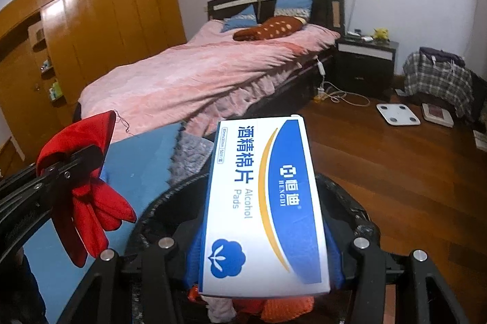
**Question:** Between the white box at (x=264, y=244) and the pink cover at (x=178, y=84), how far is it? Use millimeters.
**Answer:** Roughly 913 mm.

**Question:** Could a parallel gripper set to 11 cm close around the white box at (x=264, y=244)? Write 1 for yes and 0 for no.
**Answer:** 1

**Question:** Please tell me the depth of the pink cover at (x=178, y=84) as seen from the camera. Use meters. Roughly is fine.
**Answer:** Depth: 0.84 m.

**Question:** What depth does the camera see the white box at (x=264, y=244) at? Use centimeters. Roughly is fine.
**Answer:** The camera is 8 cm from the white box at (x=264, y=244).

